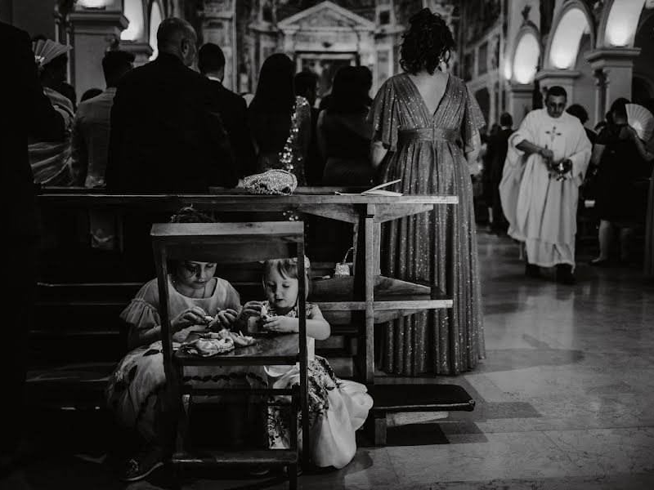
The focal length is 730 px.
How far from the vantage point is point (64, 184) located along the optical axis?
5.62 meters

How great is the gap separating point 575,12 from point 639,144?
7.38 m

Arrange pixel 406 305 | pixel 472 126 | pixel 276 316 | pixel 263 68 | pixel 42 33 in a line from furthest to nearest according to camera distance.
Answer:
pixel 42 33 > pixel 263 68 > pixel 472 126 > pixel 406 305 > pixel 276 316

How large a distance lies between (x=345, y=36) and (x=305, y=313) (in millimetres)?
28106

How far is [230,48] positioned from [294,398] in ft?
78.7

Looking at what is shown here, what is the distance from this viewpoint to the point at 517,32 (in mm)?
17557

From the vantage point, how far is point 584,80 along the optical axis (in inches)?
588

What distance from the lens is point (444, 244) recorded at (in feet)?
13.5

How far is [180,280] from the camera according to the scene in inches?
118

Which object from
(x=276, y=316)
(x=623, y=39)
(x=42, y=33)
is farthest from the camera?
(x=623, y=39)

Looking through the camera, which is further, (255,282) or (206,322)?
(255,282)

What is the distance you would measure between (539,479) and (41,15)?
6.03 meters

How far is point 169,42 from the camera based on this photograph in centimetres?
366

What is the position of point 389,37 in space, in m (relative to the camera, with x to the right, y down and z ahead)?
(2.47, -8.23, 28.81)

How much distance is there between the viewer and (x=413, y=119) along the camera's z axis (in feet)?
13.4

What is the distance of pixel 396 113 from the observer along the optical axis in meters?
4.09

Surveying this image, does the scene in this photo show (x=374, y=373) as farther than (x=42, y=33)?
No

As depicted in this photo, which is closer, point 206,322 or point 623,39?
point 206,322

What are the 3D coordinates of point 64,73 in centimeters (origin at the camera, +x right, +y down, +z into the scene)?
(-189, -123, 531)

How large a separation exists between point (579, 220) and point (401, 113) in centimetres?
702

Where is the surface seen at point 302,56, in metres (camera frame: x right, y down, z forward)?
(-0.97, -7.58, 29.39)

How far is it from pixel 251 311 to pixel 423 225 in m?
1.69

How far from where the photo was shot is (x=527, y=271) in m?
7.74
